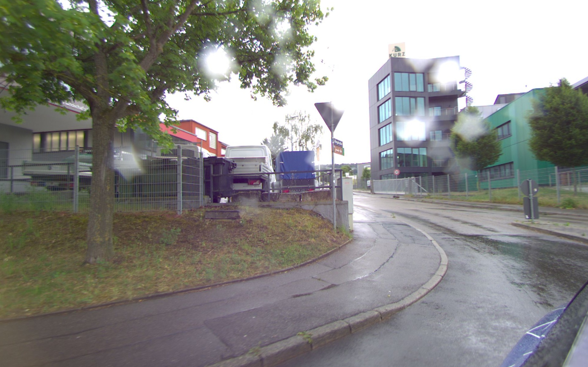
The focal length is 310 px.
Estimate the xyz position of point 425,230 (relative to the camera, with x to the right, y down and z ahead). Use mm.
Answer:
(3568, 1237, 8470)

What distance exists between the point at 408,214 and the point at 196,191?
32.6 feet

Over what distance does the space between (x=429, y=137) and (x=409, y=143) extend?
3555 millimetres

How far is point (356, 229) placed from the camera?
8352 millimetres

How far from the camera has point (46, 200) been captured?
7321 mm

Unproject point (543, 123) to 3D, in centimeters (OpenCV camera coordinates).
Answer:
(1563, -361, 1958)

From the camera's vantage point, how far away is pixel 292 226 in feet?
21.8

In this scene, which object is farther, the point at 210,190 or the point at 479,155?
the point at 479,155

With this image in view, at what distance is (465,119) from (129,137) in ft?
98.8

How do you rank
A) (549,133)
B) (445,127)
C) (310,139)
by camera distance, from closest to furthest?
(549,133) < (310,139) < (445,127)

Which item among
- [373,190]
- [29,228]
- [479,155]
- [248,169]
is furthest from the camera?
[373,190]

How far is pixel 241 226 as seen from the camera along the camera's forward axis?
6574 millimetres

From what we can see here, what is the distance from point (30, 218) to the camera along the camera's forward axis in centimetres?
666

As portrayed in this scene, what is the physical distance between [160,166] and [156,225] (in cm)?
234

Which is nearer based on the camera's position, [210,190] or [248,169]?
[210,190]

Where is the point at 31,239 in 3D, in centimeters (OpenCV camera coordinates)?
(-531, 108, 615)

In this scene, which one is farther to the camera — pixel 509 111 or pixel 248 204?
pixel 509 111

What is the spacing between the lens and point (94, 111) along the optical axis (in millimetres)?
5109

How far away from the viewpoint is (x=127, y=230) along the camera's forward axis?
6404 mm

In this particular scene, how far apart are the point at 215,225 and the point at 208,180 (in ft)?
6.60

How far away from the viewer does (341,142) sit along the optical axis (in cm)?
767

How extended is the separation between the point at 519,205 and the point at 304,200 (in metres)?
16.3

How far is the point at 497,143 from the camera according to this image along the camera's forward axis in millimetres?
27910
